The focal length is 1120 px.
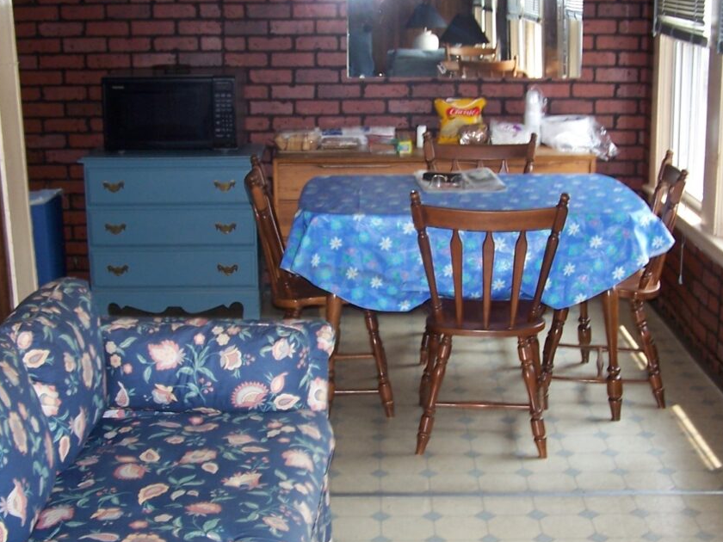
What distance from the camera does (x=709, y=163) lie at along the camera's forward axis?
417 cm

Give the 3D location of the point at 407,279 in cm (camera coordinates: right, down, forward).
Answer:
(15, 3, 355)

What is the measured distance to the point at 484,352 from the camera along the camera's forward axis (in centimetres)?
451

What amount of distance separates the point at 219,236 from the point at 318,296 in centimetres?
117

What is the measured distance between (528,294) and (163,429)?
139 cm

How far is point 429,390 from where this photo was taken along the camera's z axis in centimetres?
357

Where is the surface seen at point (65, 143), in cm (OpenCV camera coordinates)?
(-139, -60, 532)

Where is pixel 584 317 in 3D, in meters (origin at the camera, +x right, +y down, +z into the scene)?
(0.87, 0.18, 4.32)

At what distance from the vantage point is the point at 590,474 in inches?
135

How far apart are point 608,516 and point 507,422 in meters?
0.75

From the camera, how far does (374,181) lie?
4052mm

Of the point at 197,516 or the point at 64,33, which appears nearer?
the point at 197,516

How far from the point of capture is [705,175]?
4223 mm

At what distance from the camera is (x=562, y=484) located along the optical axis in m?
3.35

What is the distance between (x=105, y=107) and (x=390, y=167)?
125 cm

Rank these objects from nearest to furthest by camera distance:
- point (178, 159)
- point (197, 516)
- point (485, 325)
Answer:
point (197, 516)
point (485, 325)
point (178, 159)

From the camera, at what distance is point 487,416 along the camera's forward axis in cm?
389

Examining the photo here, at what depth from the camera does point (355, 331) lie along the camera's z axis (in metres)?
4.84

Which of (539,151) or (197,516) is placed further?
(539,151)

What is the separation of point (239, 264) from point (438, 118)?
3.88 feet

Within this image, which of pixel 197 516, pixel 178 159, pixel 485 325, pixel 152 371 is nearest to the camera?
pixel 197 516

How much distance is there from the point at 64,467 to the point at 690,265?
284cm

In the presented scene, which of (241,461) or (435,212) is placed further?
(435,212)
